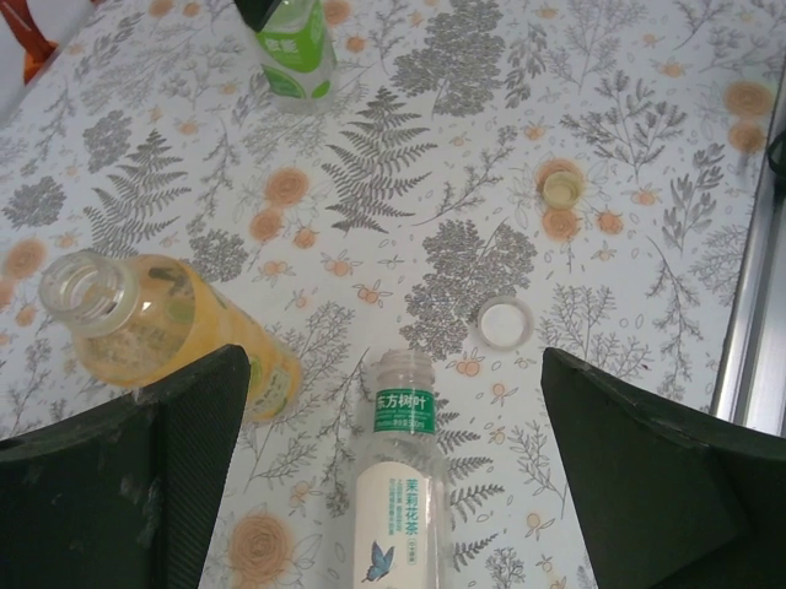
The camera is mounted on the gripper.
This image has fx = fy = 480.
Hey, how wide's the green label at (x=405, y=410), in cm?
Approx. 2.6 centimeters
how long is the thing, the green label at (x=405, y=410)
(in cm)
Approx. 3.9 centimeters
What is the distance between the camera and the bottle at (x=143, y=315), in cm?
Approx. 19.6 centimeters
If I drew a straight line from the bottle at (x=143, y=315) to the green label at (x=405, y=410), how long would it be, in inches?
Approx. 6.8 inches
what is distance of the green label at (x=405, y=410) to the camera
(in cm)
Approx. 30.9 centimeters
